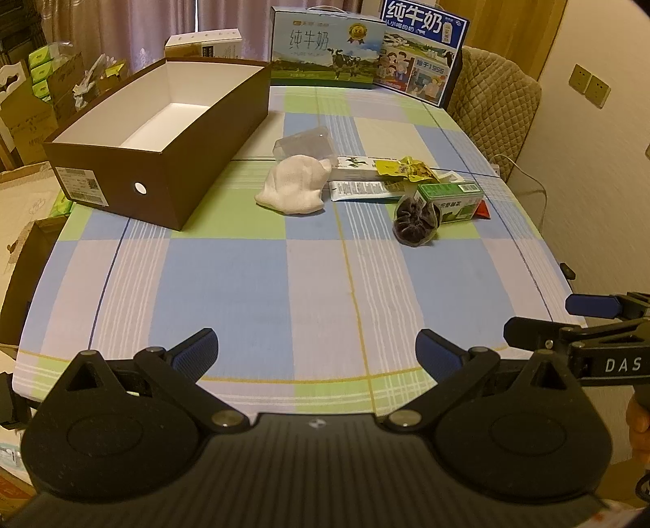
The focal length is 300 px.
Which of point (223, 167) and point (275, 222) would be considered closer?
point (275, 222)

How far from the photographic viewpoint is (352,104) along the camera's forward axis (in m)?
0.635

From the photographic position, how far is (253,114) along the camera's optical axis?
472 mm

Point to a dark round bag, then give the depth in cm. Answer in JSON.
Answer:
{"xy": [417, 223], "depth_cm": 37.2}

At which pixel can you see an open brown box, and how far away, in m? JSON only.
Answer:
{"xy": [163, 163], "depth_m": 0.268}

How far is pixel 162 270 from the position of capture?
312 millimetres

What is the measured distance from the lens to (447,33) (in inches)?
21.61

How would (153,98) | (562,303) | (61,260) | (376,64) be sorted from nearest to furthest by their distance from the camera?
1. (61,260)
2. (562,303)
3. (153,98)
4. (376,64)

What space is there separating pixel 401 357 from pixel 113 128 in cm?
56.9

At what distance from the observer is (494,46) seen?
0.666 meters

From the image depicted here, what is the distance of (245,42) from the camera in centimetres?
126.0

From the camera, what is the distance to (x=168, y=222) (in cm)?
34.0

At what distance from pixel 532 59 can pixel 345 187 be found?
952 mm

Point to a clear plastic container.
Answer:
(305, 144)

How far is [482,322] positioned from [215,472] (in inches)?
14.17

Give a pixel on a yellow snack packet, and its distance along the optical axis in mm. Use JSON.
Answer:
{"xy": [406, 169], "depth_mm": 426}

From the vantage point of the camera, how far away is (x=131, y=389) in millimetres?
78

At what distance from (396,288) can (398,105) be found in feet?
1.781

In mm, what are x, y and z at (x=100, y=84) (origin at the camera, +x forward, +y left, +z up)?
(789, 831, 664)

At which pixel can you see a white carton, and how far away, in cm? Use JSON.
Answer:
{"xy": [356, 165], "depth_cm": 44.1}

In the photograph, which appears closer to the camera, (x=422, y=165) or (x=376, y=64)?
(x=422, y=165)

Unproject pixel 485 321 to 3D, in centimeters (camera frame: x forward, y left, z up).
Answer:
(32.6, -20.5, -7.8)

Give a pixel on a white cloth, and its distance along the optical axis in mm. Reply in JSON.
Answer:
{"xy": [295, 189], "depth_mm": 381}
